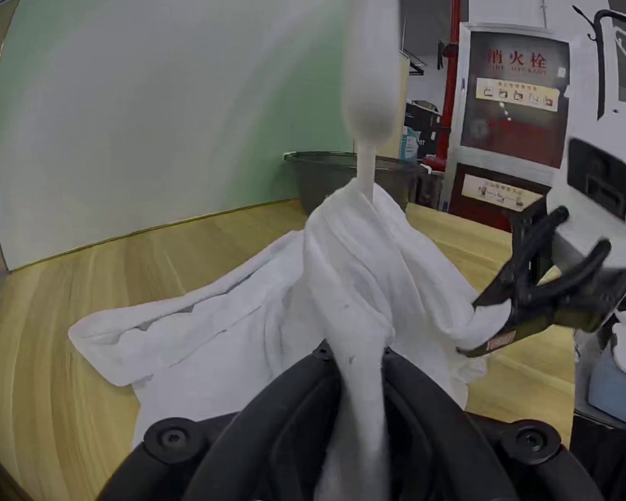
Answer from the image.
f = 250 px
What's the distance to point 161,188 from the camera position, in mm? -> About 512 mm.
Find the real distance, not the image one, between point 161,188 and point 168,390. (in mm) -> About 488 mm.
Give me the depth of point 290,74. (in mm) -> About 600 mm.
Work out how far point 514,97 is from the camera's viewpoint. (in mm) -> About 772 mm.
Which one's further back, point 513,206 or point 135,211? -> Point 513,206.
